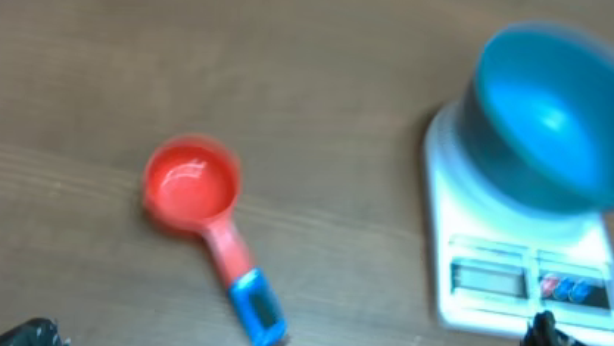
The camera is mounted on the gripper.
> How far back from the lens is the surface at (430, 231)?
38.8 cm
> Depth estimate for the surface at (84, 249), please.
30.8 cm
> Which one is closer to the lens, the surface at (572, 105) or the surface at (130, 251), in this image?
the surface at (130, 251)
